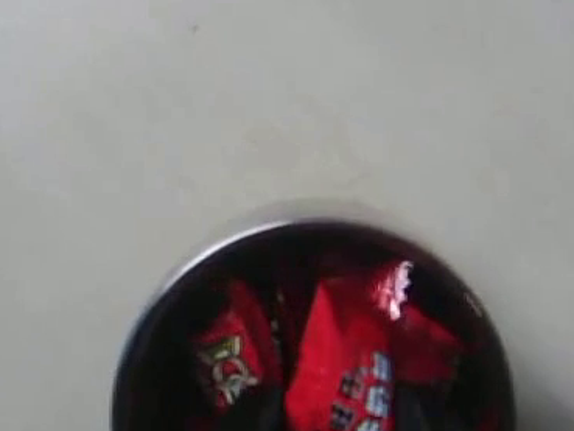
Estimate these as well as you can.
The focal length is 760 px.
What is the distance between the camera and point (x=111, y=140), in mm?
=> 208
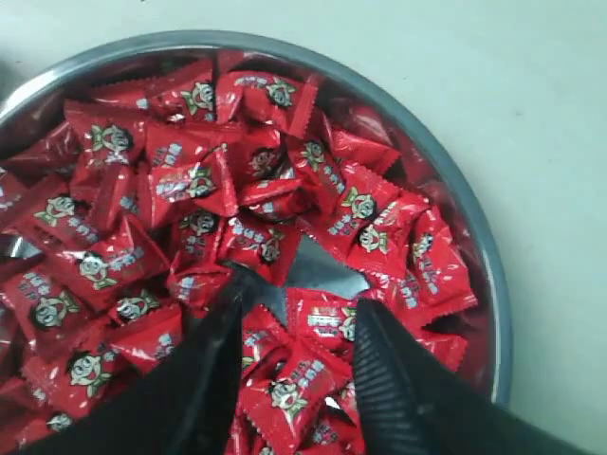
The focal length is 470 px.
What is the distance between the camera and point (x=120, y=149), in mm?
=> 192
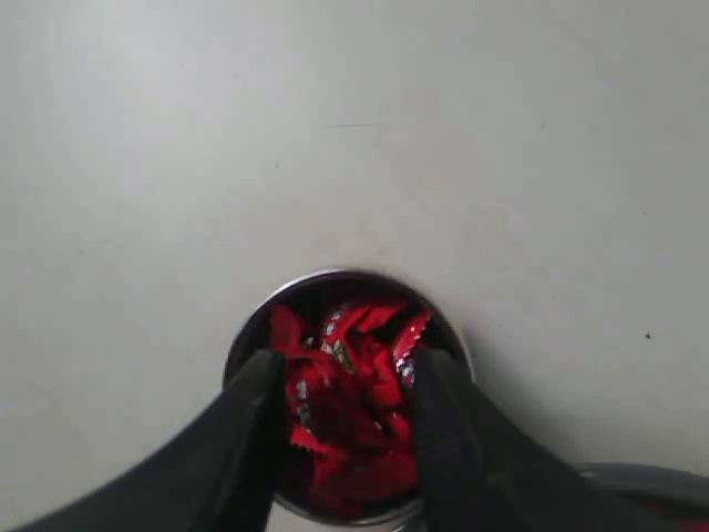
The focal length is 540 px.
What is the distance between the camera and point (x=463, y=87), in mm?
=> 232
